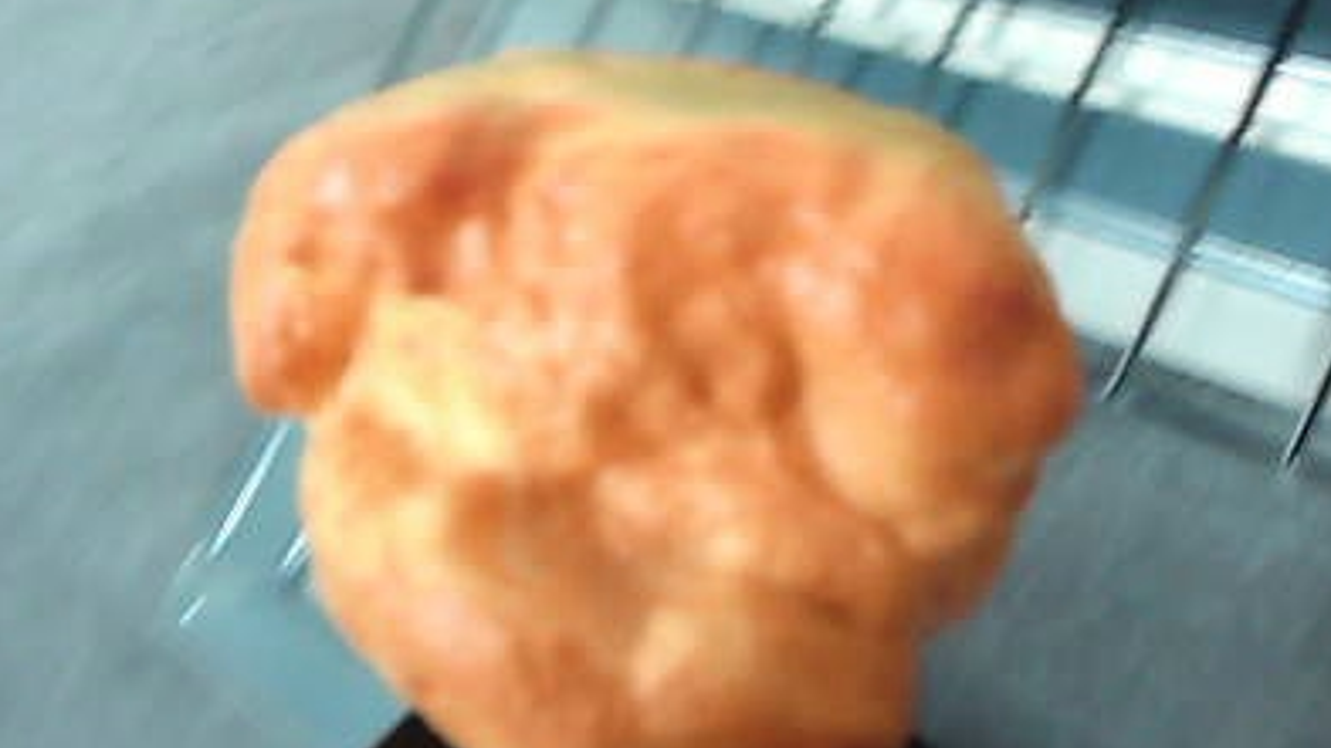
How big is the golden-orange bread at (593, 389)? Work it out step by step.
Real span: about 4.9 cm
Edge pixels: (248, 203), (975, 596)
Span in pixels = sqrt((975 - 248)^2 + (596 - 203)^2) = 826 px
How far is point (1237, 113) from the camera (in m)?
0.26
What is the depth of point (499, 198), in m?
0.09
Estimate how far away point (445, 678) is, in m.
0.08
